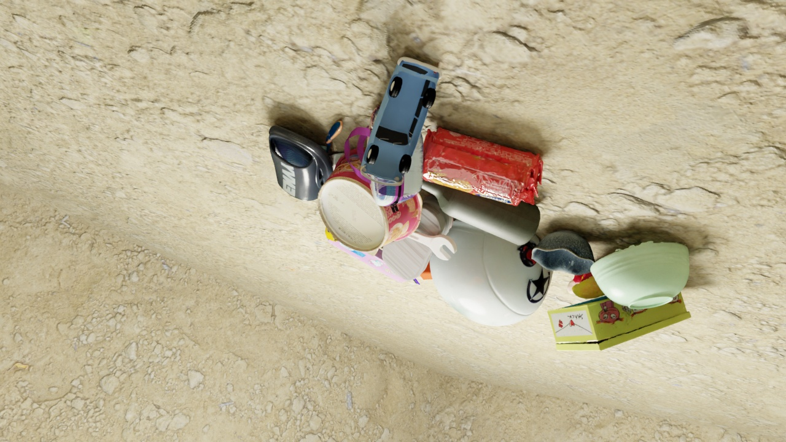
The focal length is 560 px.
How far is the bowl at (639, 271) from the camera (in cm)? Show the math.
Edge pixels: (595, 281), (689, 258)
Real size ≈ 15.5 cm
Size in pixels = √((689 - 595)² + (281 - 258)²) = 97 px
Distance from the camera = focal length · real size / size in pixels = 560 · 15.5 / 97 = 89.5 cm
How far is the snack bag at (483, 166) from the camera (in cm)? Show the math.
Edge pixels: (424, 150), (540, 182)
Real size ≈ 16.6 cm
Size in pixels = √((540 - 424)² + (182 - 150)²) = 120 px
Distance from the camera = focal length · real size / size in pixels = 560 · 16.6 / 120 = 77.5 cm
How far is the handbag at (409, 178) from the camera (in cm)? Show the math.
Edge pixels: (354, 128), (417, 194)
Real size ≈ 13.1 cm
Size in pixels = √((417 - 354)² + (194 - 128)²) = 91 px
Distance from the camera = focal length · real size / size in pixels = 560 · 13.1 / 91 = 80.6 cm
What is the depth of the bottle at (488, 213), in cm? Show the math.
Edge pixels: (421, 187), (540, 213)
Real size ≈ 19.2 cm
Size in pixels = √((540 - 421)² + (213 - 187)²) = 122 px
Distance from the camera = focal length · real size / size in pixels = 560 · 19.2 / 122 = 88.1 cm
